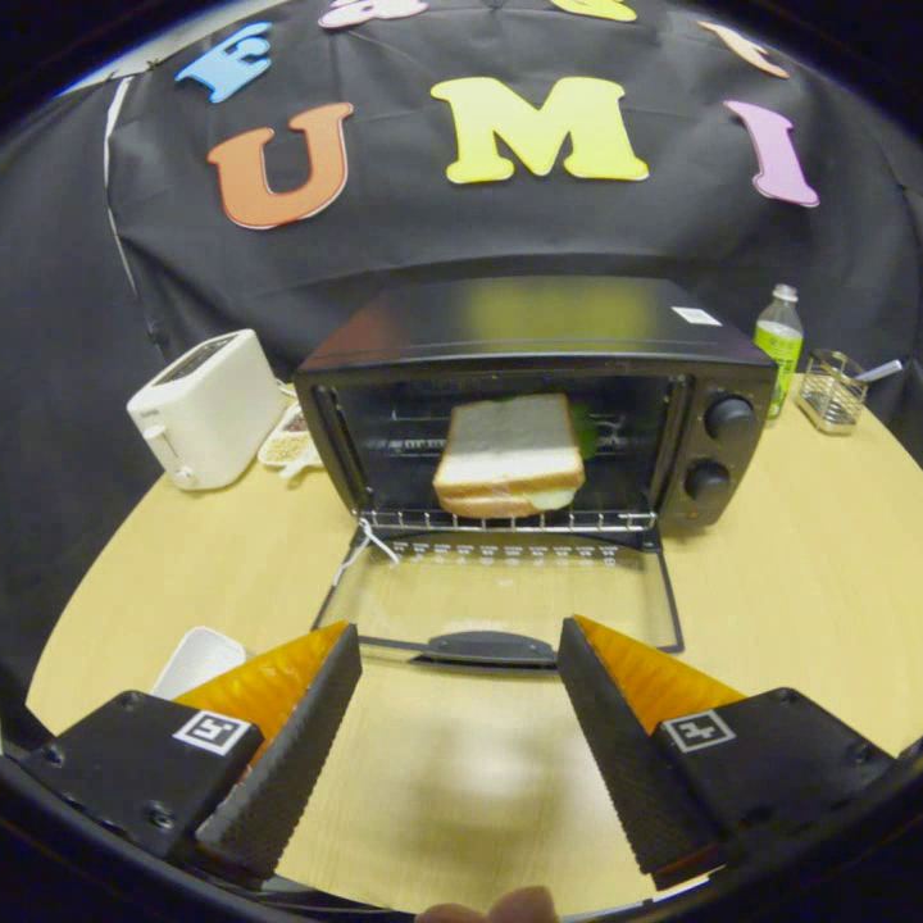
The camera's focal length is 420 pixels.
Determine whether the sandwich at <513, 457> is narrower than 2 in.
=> No
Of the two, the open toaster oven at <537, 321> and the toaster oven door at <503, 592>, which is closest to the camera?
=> Looking at the open toaster oven at <537, 321> and the toaster oven door at <503, 592>, the camera sits closer to the open toaster oven.
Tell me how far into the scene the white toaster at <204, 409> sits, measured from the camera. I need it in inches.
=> The camera sees the white toaster at <204, 409> at a depth of 16.1 in.
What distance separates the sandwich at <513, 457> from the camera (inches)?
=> The sandwich at <513, 457> sits 11.1 in from the camera.
